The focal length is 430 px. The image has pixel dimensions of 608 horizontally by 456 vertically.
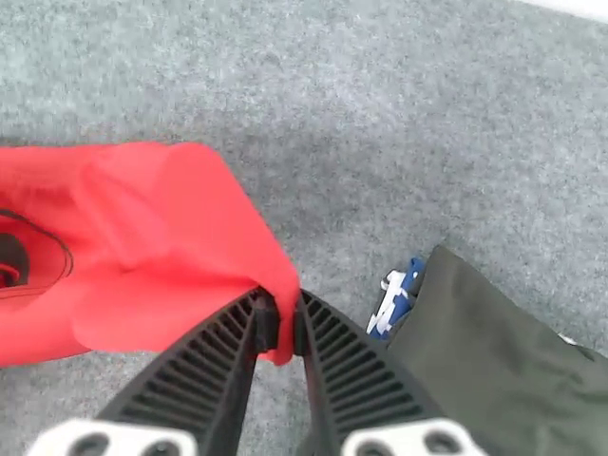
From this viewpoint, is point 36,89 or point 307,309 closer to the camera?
point 307,309

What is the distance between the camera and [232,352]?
0.335 ft

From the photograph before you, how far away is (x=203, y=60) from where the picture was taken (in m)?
0.308

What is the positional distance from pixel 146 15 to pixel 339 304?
0.810 ft

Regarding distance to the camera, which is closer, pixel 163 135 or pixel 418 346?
pixel 418 346

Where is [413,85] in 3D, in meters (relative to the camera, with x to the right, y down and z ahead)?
(0.077, -0.109, 0.329)

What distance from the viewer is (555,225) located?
1.090 feet

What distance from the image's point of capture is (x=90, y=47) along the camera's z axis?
0.977ft

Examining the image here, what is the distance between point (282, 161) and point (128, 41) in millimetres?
136

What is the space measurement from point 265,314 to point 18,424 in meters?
0.241

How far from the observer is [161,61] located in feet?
0.996

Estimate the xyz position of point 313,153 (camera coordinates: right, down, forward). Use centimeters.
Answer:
(0.0, -5.5, 31.1)

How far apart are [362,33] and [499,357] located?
0.818 feet

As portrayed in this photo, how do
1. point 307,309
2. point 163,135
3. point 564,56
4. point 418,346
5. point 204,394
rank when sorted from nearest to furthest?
1. point 204,394
2. point 307,309
3. point 418,346
4. point 163,135
5. point 564,56

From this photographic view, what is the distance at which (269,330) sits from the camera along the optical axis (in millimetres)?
124

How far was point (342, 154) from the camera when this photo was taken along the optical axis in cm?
31.4

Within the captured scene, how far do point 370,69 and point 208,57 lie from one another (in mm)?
120

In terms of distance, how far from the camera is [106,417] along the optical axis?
3.02 inches

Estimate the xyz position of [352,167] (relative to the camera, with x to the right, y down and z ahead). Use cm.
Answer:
(2.9, -4.5, 31.4)

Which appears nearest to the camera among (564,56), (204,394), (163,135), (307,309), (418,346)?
(204,394)

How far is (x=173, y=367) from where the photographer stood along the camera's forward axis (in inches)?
3.68

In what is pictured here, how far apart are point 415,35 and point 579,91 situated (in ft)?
0.470
